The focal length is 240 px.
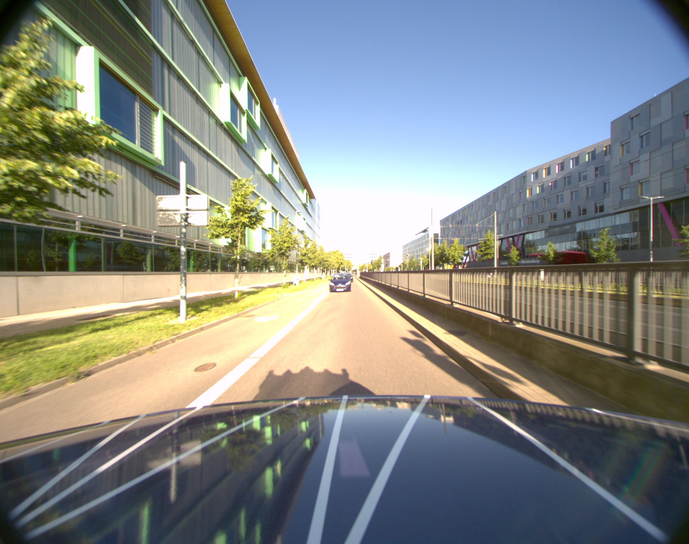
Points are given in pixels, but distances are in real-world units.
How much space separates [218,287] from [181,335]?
1534cm

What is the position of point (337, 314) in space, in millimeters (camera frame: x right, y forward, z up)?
(-347, 9757, -1596)

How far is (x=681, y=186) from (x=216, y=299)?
59.4m

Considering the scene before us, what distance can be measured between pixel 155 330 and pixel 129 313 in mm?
3981

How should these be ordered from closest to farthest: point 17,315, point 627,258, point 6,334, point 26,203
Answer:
point 26,203 < point 6,334 < point 17,315 < point 627,258

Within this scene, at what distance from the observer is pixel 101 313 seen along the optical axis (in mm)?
9395

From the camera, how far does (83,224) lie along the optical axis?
10136 mm

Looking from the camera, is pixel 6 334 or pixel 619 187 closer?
pixel 6 334

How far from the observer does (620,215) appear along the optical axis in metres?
42.6

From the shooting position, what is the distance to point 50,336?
626 centimetres

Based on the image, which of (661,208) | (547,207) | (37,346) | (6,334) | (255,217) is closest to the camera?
(37,346)

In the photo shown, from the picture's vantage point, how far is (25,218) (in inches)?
163

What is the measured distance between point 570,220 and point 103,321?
75826 millimetres

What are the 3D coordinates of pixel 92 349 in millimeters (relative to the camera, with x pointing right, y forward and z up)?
(-5538, 5298, -1640)

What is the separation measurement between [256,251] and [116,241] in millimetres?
17088

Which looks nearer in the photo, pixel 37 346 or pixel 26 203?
pixel 26 203

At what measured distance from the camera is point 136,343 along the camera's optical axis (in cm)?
579

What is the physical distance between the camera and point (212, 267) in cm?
2834

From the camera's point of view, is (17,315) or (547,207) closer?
(17,315)

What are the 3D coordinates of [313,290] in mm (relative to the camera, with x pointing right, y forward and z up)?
(-2998, 22384, -1500)

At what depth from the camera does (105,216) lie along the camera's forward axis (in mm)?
11086

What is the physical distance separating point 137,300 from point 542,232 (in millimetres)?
76974

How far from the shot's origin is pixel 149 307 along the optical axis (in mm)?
10860
